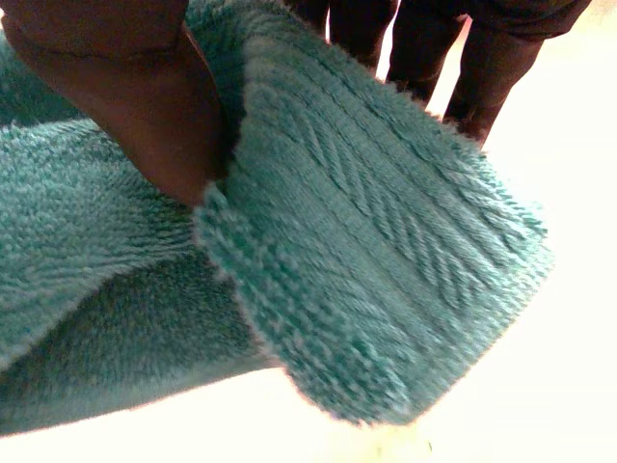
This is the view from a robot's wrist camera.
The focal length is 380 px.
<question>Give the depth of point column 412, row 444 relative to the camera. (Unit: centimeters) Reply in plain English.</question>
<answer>Point column 412, row 444 lies at roughly 61.5cm from the camera.</answer>
